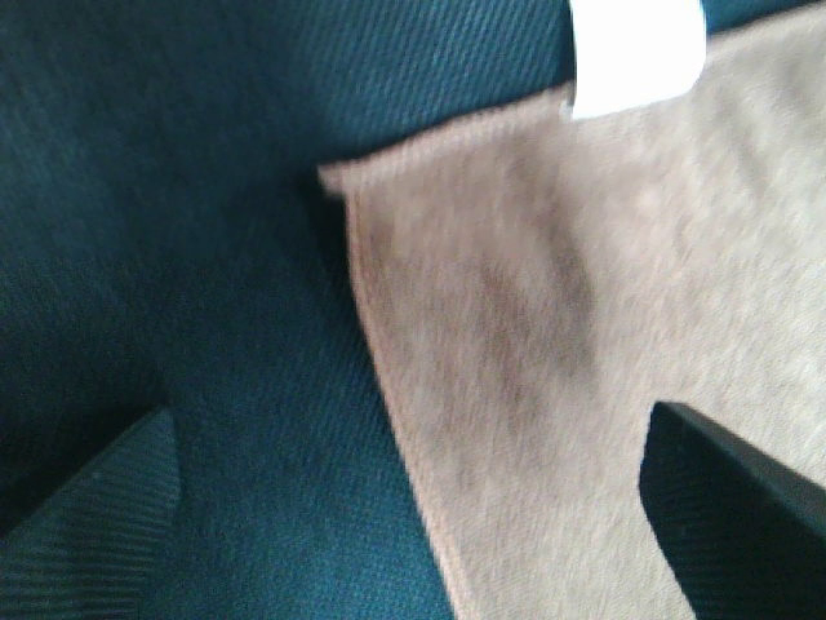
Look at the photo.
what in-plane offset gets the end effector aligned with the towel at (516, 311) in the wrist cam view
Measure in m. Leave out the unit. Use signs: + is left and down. (-0.025, -0.014)
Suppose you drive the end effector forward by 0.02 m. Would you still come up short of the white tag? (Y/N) Y
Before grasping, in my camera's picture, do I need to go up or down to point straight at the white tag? up
